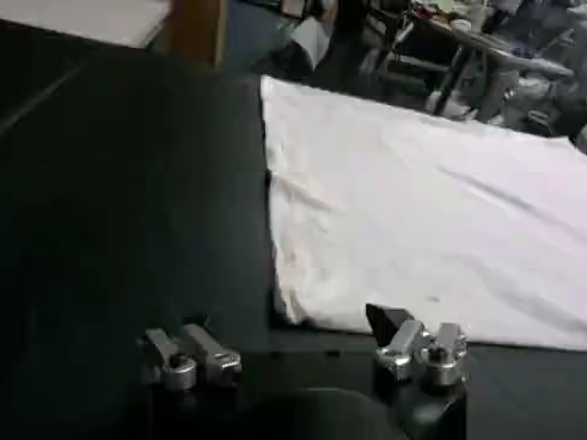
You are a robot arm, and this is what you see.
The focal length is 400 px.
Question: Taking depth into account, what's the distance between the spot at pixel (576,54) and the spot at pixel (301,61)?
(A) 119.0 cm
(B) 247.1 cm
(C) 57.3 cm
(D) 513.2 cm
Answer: (B) 247.1 cm

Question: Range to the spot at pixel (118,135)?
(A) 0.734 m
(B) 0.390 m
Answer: (B) 0.390 m

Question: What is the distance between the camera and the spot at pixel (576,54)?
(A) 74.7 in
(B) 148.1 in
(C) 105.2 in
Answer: (A) 74.7 in

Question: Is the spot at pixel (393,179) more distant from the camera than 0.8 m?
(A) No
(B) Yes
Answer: (A) No

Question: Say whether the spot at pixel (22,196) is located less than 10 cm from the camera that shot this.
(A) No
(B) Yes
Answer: (A) No

